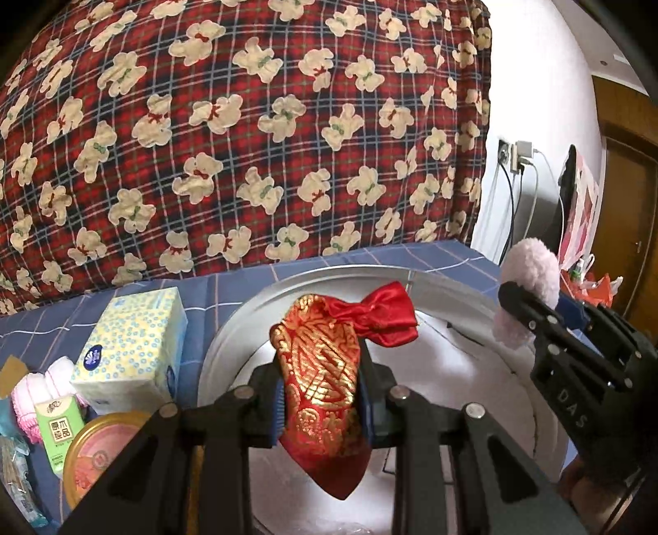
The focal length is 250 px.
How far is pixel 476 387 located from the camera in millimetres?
186

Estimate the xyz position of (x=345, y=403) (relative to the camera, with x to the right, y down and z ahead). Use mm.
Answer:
(9, 46, 87)

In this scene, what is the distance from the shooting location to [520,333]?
126mm

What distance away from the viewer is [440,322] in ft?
0.873

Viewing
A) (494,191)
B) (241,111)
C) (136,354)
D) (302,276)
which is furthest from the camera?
(494,191)

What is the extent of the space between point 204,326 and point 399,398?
0.256 meters

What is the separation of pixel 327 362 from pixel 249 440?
0.043 meters

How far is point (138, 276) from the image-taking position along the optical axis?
0.331 m

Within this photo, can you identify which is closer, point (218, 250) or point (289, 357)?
point (289, 357)

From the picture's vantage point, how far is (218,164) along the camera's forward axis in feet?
1.007

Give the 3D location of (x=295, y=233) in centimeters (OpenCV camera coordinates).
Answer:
(-4.5, -8.1, 42.3)

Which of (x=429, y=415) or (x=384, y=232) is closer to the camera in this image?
(x=429, y=415)

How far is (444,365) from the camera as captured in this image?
217 mm

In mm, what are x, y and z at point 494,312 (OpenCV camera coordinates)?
(172, 30, 207)

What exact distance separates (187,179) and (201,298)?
171 millimetres

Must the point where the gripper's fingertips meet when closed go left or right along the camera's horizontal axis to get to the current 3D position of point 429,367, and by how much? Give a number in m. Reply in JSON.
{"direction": "right", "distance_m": 0.105}

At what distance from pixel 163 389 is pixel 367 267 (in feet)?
0.757

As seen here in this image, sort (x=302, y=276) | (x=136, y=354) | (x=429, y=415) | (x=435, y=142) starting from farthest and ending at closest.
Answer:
(x=435, y=142) → (x=302, y=276) → (x=136, y=354) → (x=429, y=415)

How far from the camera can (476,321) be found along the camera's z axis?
9.26 inches

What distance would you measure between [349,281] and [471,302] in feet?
0.450

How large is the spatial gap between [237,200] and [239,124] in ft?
0.382

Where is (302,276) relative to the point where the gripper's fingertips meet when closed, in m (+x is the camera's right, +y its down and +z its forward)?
(-0.019, -0.040, 0.120)

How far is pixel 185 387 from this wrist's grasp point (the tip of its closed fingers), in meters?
0.153

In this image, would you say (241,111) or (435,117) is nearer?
(241,111)

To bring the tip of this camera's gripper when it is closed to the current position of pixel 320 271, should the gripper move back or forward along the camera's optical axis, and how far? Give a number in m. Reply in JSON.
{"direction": "forward", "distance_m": 0.129}

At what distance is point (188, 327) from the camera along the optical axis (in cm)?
26.5

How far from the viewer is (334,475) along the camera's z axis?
8.1 centimetres
